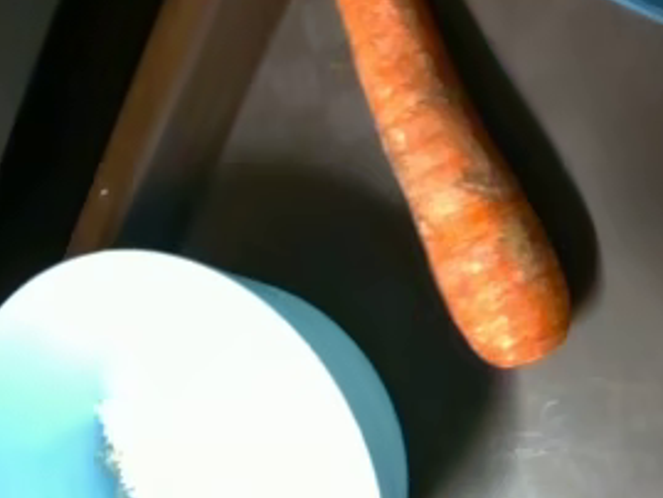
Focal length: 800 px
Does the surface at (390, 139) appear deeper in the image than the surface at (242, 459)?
Nope.
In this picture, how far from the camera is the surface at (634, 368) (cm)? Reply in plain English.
It's 18.0 cm away.
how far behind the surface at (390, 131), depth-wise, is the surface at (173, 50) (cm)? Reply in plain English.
Approximately 4.8 cm.
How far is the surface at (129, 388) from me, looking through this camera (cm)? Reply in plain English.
Around 23.2 cm.
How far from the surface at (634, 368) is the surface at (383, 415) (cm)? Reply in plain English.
It's about 6.0 cm.
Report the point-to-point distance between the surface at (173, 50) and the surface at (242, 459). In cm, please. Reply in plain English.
Roughly 11.4 cm in a straight line.
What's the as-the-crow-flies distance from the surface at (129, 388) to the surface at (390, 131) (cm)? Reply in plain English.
The distance is about 10.9 cm.
